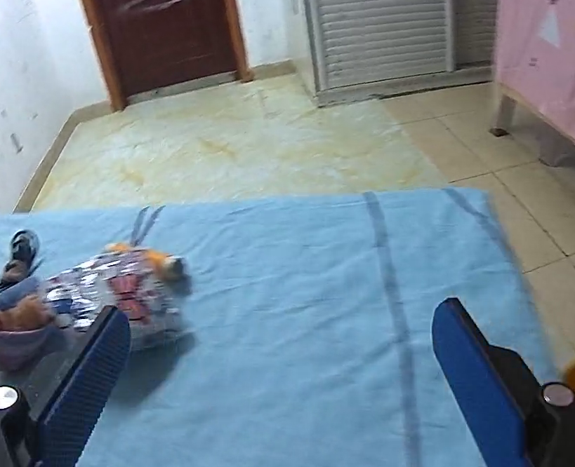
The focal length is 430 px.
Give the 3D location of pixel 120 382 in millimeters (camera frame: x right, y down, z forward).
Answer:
(-86, 79, 204)

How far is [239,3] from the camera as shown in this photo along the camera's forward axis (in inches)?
89.00

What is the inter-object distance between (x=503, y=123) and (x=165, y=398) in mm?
1902

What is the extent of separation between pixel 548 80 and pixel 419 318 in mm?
1485

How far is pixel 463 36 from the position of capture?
6.659ft

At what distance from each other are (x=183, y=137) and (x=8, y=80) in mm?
958

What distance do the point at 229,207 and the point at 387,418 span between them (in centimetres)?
18.6

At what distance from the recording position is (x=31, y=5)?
190.1cm

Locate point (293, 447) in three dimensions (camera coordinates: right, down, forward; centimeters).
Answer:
(0.3, 9.3, 17.0)

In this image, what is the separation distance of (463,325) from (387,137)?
71.83 inches

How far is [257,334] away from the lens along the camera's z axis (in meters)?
0.221

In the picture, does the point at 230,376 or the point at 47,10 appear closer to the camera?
the point at 230,376

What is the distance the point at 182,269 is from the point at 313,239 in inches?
3.27

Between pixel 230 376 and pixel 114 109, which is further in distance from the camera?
pixel 114 109

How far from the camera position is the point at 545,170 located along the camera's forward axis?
1.493m

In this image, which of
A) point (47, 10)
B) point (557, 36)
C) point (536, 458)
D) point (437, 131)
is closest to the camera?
point (536, 458)

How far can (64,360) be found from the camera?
0.086 metres

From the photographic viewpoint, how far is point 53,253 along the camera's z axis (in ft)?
0.950

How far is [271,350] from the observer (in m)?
0.212

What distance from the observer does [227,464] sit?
0.544ft

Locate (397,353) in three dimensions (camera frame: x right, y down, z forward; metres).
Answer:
(0.053, 0.059, 0.200)

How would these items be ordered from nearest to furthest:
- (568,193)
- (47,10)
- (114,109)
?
(568,193), (47,10), (114,109)

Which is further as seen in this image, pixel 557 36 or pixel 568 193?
pixel 568 193
